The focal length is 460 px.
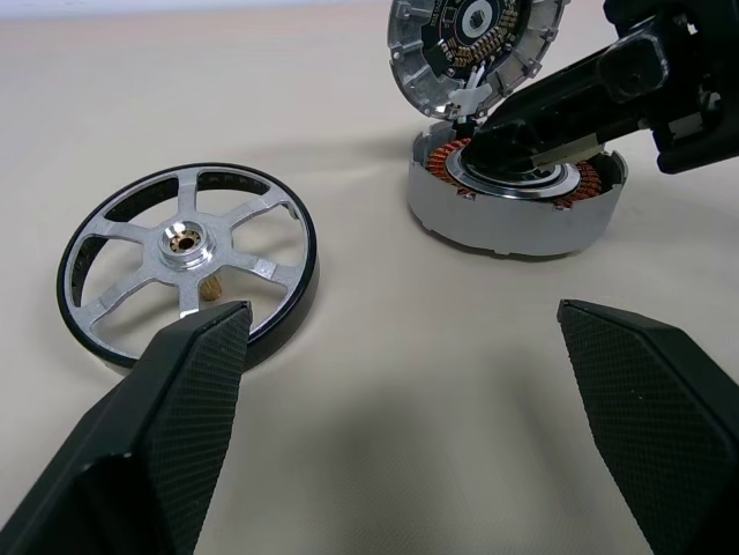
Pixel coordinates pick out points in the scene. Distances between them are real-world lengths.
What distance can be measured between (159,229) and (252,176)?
0.040m

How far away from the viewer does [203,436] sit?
0.074 meters

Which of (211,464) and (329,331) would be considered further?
(329,331)

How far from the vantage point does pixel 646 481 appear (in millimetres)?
71

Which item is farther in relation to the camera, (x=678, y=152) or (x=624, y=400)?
(x=678, y=152)

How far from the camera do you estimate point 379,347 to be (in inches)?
6.00

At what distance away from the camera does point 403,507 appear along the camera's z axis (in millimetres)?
113

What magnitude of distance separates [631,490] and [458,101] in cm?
19.1

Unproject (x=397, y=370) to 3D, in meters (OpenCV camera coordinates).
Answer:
(0.010, 0.029, 0.144)

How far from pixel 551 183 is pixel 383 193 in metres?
0.081

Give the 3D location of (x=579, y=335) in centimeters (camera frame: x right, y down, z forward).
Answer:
(4.5, 1.2, 9.6)

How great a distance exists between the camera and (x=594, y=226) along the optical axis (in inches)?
7.23

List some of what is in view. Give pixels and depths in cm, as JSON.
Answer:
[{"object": "spoked rotor", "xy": [187, 257], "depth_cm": 14.4}, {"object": "lid", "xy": [477, 42], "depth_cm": 21.1}, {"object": "motor housing", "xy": [517, 190], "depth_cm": 18.5}]

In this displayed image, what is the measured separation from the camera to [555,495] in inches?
4.25

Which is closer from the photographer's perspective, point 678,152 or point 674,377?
point 674,377

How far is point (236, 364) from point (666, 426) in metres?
0.076

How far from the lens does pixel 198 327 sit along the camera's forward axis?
7.9 cm

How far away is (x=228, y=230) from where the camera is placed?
0.154 metres
